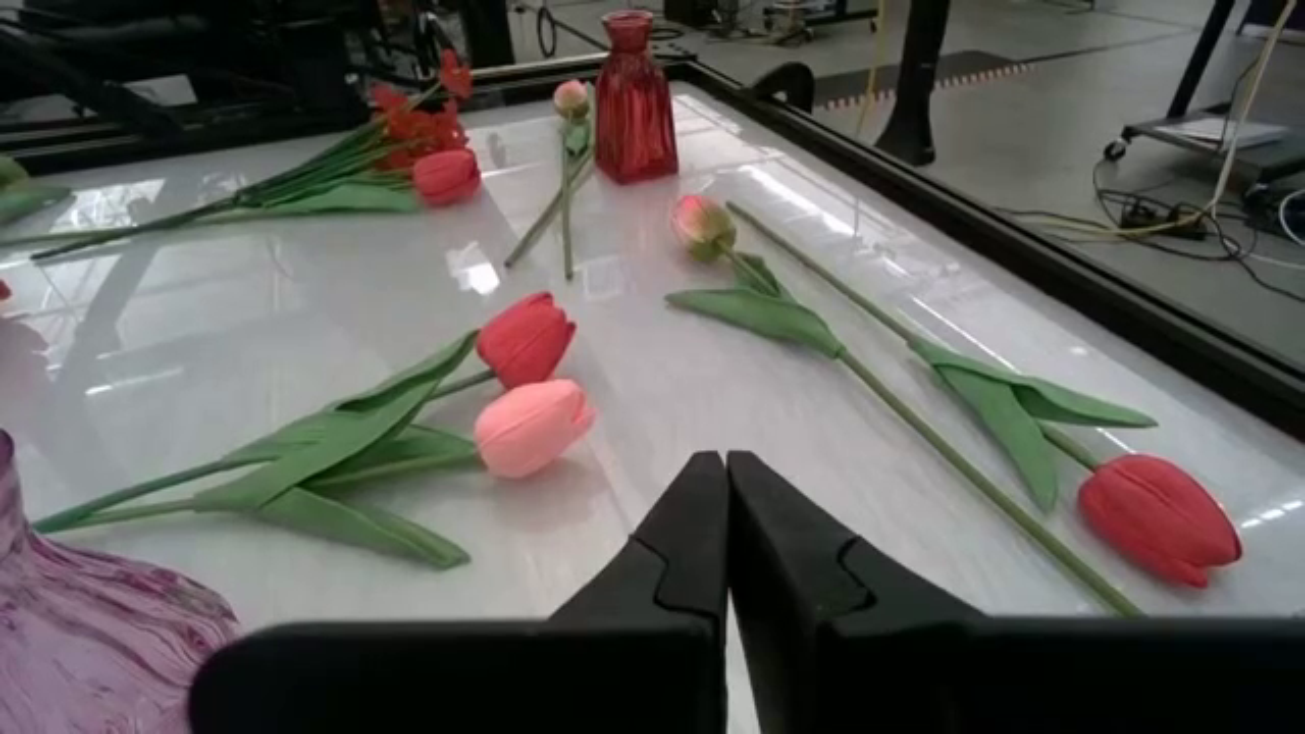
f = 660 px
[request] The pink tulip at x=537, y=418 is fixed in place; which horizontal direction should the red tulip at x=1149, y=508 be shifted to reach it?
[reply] Left
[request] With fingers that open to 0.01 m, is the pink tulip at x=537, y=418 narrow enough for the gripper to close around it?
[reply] No
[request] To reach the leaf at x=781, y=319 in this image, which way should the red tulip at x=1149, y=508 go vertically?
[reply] Up
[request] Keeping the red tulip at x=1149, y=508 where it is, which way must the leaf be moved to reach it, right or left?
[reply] Right
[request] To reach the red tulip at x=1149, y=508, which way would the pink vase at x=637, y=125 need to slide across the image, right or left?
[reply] Right
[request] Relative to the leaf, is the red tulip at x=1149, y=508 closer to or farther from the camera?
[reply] Closer
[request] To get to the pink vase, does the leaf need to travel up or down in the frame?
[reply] Up
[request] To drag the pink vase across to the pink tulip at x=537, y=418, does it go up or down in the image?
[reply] Down
